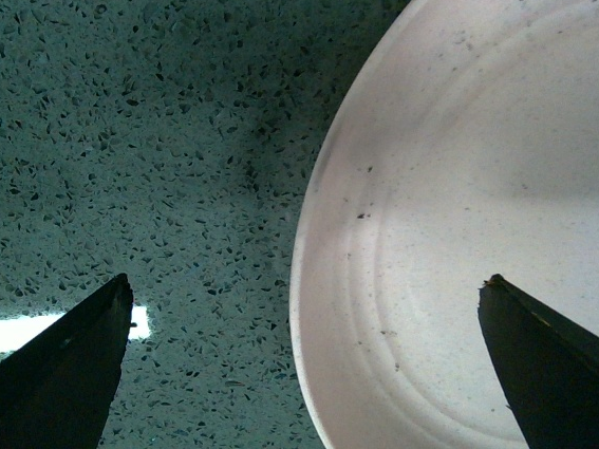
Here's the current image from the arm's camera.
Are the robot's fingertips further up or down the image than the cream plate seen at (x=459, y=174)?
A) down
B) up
A
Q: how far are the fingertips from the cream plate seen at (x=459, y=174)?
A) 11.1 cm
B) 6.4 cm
B
